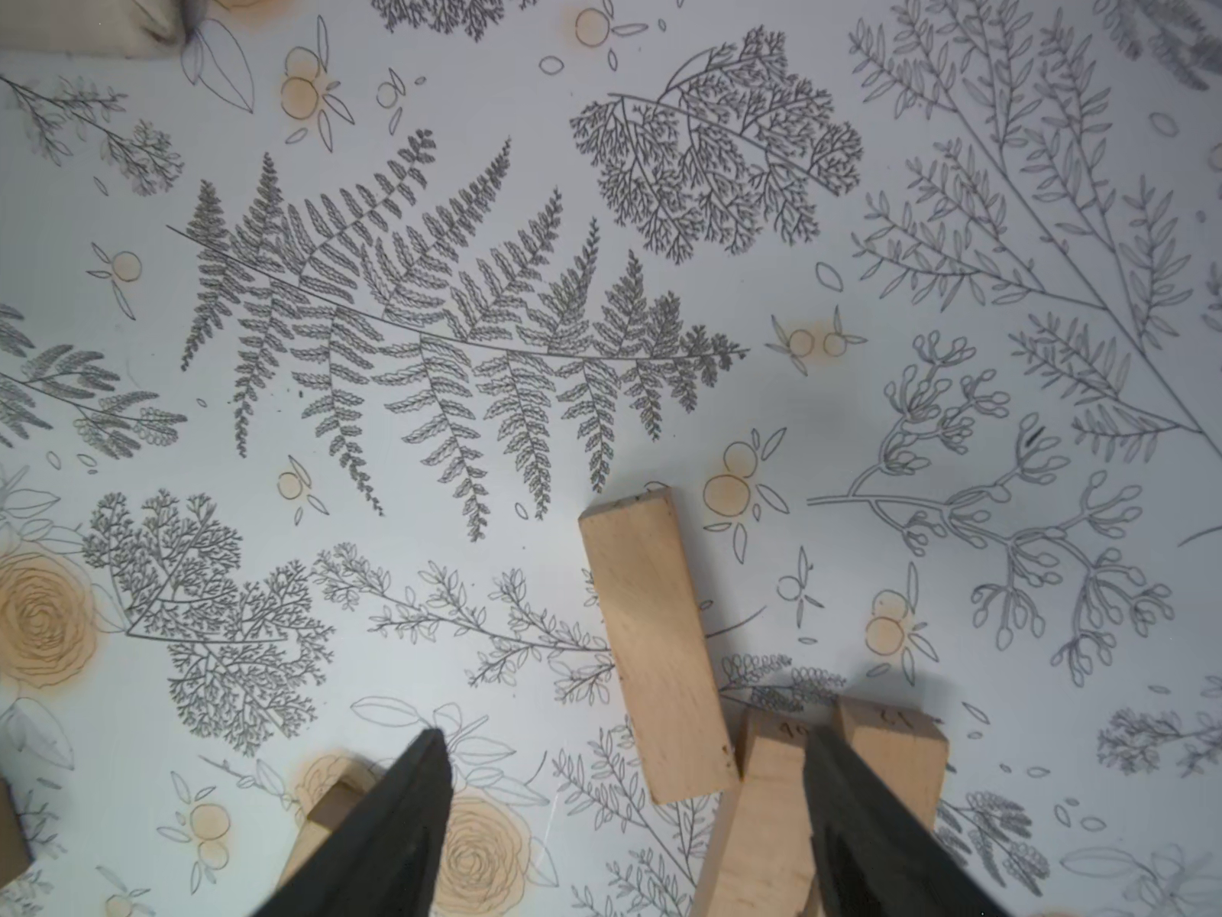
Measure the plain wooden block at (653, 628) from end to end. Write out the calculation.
Real size ≈ 7.8 cm
Edge pixels: (623, 499), (693, 796)
Size in pixels = √((693 − 623)² + (796 − 499)²) = 305 px
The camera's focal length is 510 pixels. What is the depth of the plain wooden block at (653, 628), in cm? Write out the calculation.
Distance from the camera = focal length × real size / size in pixels = 510 × 7.8 / 305 = 13.0 cm
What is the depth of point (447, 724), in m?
0.155
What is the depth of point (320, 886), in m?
0.061
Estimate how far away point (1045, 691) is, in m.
0.146
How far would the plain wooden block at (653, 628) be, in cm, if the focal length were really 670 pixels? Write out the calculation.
Distance from the camera = focal length × real size / size in pixels = 670 × 7.8 / 305 = 17.1 cm
